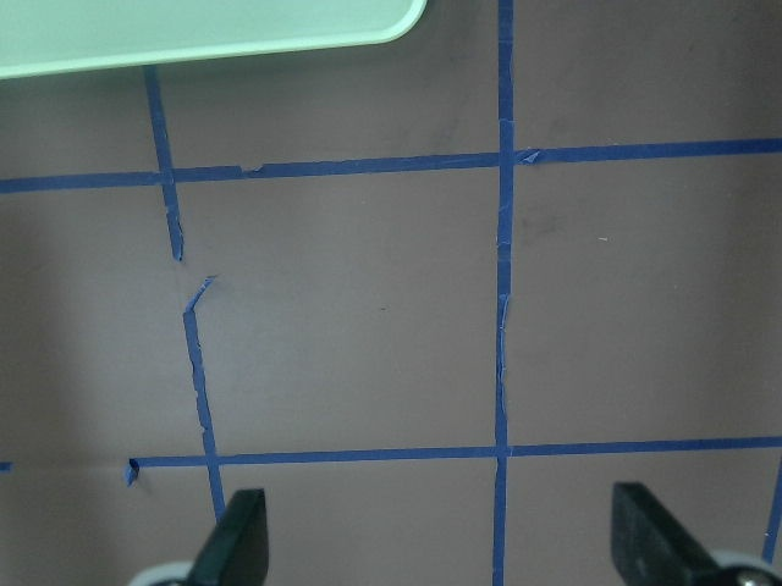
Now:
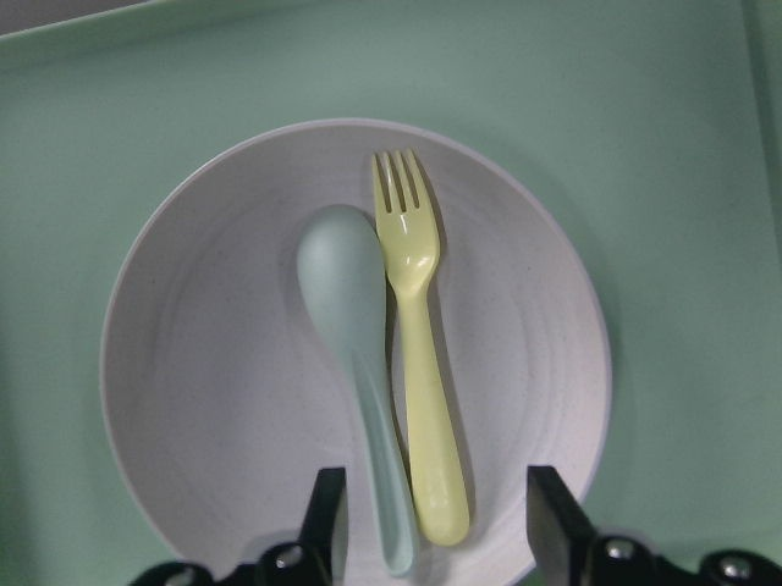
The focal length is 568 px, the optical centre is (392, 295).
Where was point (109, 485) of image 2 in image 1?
out of view
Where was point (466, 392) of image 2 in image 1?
out of view
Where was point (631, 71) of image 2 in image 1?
out of view
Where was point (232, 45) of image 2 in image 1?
out of view
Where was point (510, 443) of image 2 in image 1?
out of view
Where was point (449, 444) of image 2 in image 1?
out of view
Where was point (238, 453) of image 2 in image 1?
out of view
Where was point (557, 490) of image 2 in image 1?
on the gripper
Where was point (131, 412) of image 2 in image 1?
out of view
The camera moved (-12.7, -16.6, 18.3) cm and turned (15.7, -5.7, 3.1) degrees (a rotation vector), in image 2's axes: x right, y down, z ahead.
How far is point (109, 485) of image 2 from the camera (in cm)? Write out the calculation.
Same point in image 1: out of view, so can't triangulate
Estimated depth ~ 25.7 cm
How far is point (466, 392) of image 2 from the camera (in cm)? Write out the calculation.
Same point in image 1: out of view, so can't triangulate
Estimated depth ~ 23.5 cm
